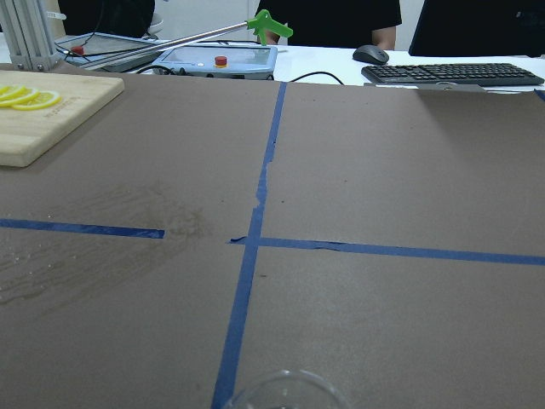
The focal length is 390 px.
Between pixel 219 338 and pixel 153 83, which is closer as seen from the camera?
pixel 219 338

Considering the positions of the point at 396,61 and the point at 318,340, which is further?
the point at 396,61

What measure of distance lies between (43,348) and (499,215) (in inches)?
14.32

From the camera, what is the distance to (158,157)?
41.9 centimetres

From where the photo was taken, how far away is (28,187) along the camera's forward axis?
1.190ft

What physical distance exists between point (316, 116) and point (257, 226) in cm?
24.9

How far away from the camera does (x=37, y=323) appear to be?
0.785ft

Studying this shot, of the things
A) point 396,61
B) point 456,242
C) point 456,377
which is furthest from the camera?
point 396,61

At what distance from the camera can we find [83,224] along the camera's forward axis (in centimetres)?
32.1

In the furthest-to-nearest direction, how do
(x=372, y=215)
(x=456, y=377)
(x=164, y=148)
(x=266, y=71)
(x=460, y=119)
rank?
(x=266, y=71) > (x=460, y=119) > (x=164, y=148) > (x=372, y=215) > (x=456, y=377)

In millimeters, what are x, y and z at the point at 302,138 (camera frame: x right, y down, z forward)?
(35, -77, 468)

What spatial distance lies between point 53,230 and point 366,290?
0.807 feet

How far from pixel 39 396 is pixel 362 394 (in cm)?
16.8

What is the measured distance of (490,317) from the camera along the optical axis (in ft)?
0.84

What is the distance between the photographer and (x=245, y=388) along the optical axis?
0.21 m

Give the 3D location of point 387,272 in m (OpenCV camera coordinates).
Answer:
(0.083, 0.050, 0.287)

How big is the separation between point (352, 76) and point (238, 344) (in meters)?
0.90

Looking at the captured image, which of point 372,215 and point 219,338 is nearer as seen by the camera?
point 219,338

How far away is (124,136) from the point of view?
0.46m

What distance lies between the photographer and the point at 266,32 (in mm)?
1233

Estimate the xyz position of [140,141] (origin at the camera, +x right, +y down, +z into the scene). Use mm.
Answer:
(-150, -70, 446)

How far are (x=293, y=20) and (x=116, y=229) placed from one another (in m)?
1.34

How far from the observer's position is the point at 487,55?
69.2cm
